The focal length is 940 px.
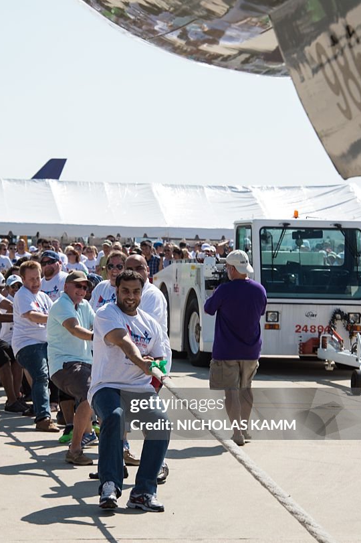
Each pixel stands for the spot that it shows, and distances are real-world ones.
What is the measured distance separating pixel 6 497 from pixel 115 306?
1454mm

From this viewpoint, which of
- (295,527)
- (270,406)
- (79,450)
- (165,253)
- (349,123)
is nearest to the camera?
(349,123)

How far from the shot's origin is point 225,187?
36.9m

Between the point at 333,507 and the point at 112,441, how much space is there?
1481 mm

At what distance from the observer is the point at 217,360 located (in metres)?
8.49

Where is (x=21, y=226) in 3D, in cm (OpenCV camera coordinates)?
(-541, -153, 3221)

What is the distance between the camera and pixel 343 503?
20.2 feet

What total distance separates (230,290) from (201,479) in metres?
1.99

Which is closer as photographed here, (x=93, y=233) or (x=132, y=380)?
(x=132, y=380)

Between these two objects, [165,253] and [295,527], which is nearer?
[295,527]

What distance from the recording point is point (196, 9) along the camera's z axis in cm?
251

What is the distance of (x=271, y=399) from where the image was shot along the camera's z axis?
36.5ft

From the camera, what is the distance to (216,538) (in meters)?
5.32

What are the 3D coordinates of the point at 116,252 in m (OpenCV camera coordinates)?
(-0.60, -0.18, 8.85)

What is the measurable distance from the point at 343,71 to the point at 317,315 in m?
10.8

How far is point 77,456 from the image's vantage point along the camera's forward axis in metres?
7.34

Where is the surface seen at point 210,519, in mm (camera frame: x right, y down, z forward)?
(186, 1513, 5742)

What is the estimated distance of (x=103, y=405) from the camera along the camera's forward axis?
20.0ft

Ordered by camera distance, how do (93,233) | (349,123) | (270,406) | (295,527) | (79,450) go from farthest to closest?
1. (93,233)
2. (270,406)
3. (79,450)
4. (295,527)
5. (349,123)

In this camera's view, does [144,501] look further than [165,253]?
No

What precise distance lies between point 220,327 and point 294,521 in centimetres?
294

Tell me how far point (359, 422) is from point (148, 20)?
731 centimetres

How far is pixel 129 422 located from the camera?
20.2 feet
